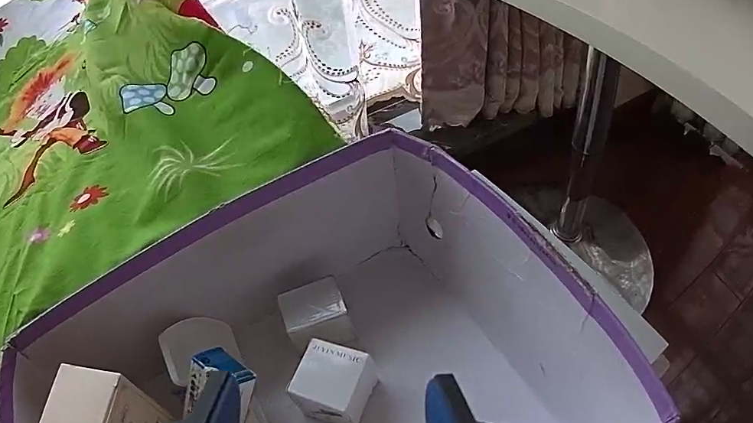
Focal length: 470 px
### If the photo were flipped vertically, which side would the cloth at (86,120) be on, right or left?
A: right
B: left
B

### Which image direction, left or right, takes a centred tool toward the cloth at (86,120)?
A: left
B: right
A

